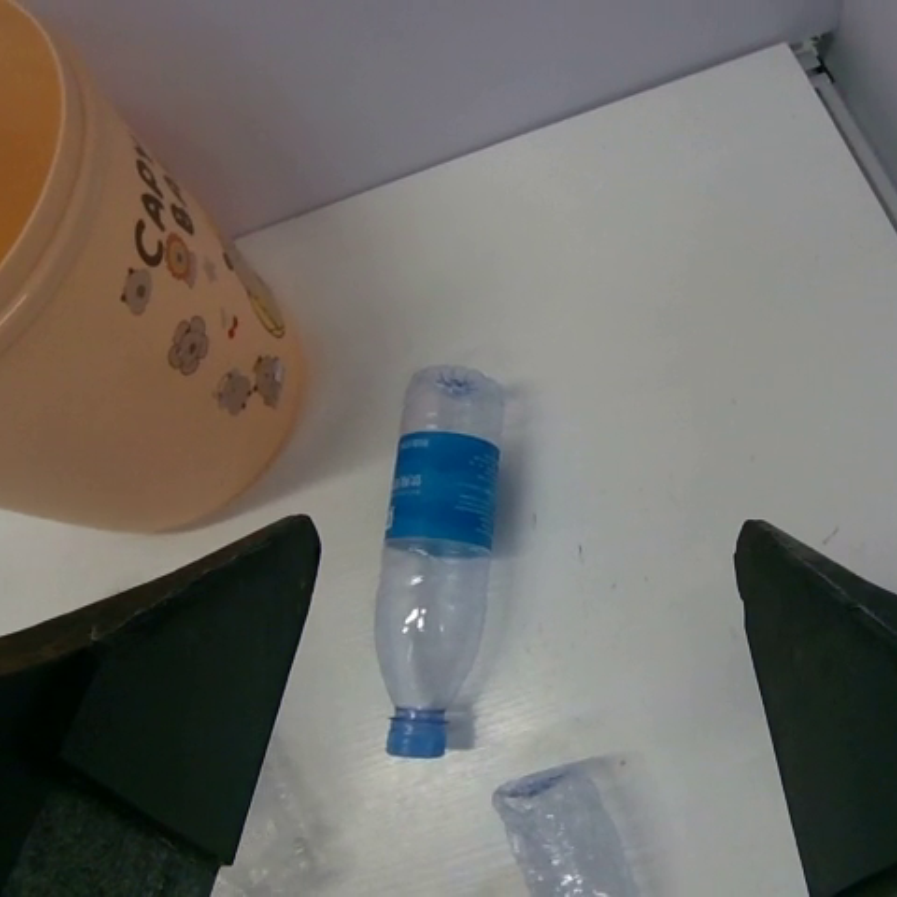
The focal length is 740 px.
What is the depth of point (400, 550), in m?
0.41
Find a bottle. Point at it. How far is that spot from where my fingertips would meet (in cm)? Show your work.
Where the fingertips would meet: pixel (521, 537), depth ≈ 14.9 cm
Bottle: pixel (432, 589), depth ≈ 40.4 cm
Forward = object depth - fingertip depth = 40.4 - 14.9 = 25.5 cm
Right of the fingertips ≈ -5.9 cm
Down from the fingertips ≈ 6.1 cm
Straight-line distance = sqrt(forward^2 + right^2 + down^2) = sqrt(25.5^2 + (-5.9)^2 + 6.1^2) = 26.9 cm
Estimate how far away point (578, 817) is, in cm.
38.9
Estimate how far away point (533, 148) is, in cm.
54.6
